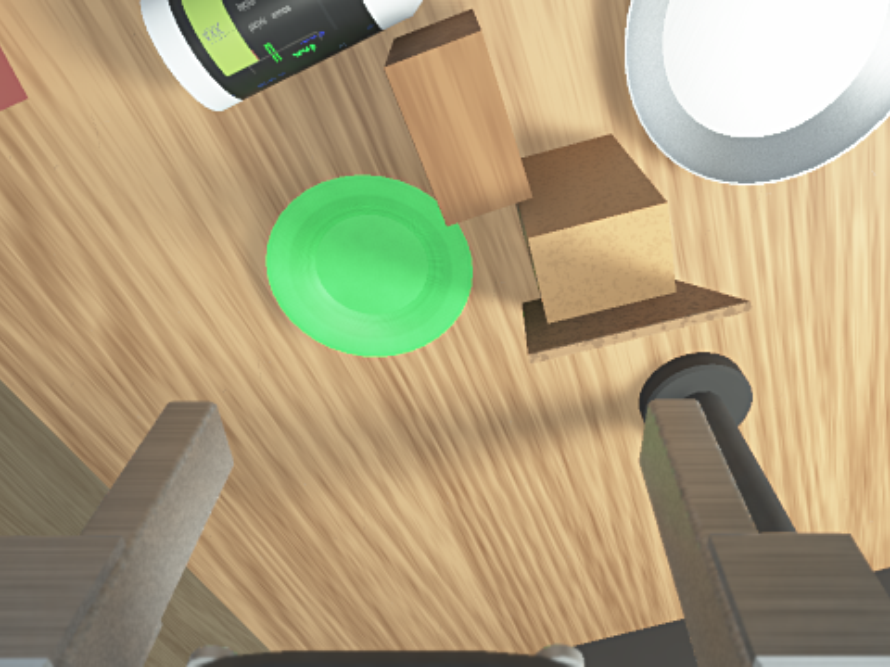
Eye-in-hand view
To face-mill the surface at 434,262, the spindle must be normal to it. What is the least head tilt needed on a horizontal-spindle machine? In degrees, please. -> 64°.
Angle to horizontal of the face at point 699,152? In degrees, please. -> 31°.
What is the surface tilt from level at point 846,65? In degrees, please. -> 0°.
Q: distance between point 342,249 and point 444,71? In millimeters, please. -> 171 millimeters.
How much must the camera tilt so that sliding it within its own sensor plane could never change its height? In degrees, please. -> 33°.
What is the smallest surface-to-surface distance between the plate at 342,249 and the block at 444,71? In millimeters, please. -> 14 millimeters.
